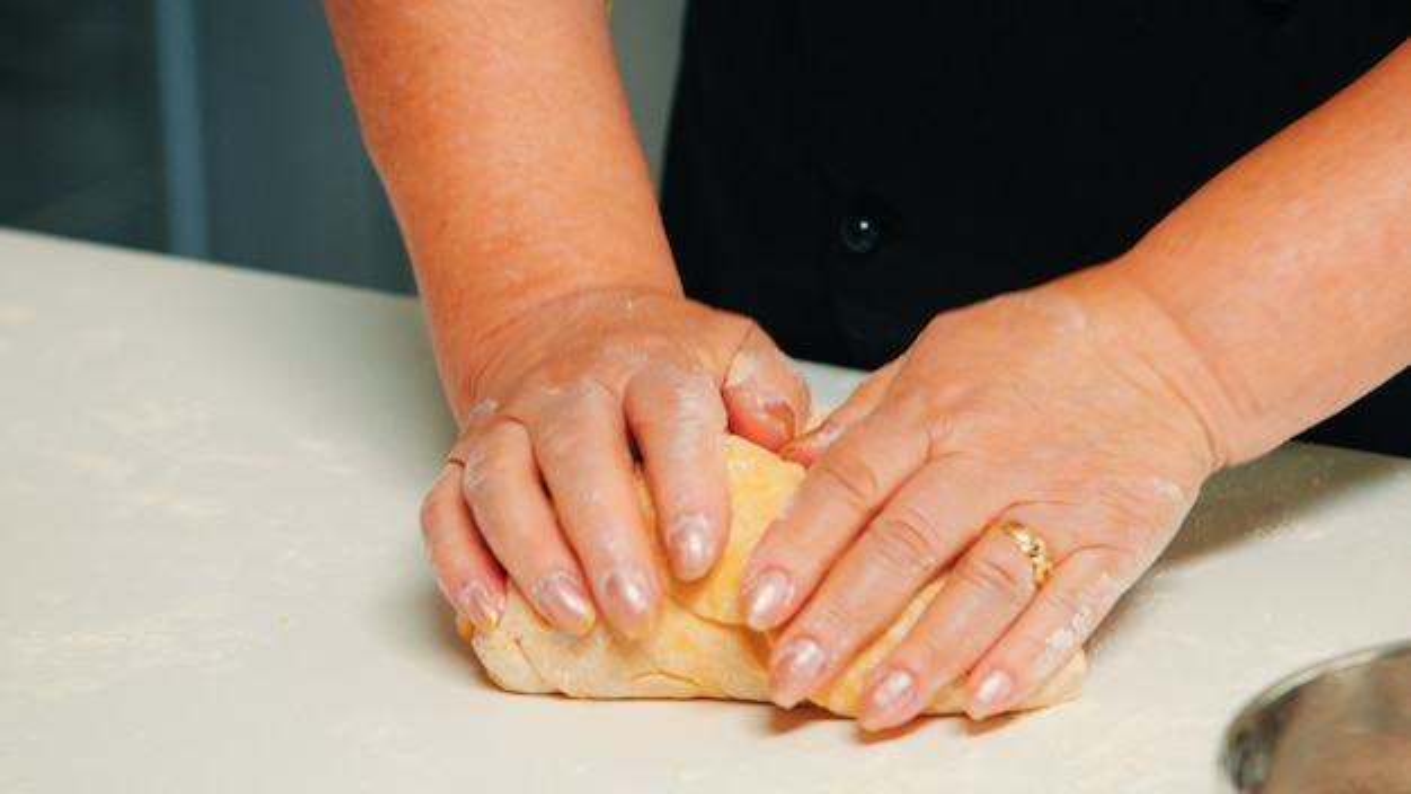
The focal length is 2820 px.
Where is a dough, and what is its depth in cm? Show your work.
Position in the image: (704, 625)
Edges: (465, 634), (1078, 653)
Size in pixels = √((1078 − 465)² + (653 − 634)²) = 613 px
Real size ≈ 17.0 cm
Distance = focal length × real size / size in pixels = 2820 × 17.0 / 613 = 78.2 cm
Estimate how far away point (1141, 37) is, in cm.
94.3
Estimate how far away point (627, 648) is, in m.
0.781
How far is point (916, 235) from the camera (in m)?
1.012
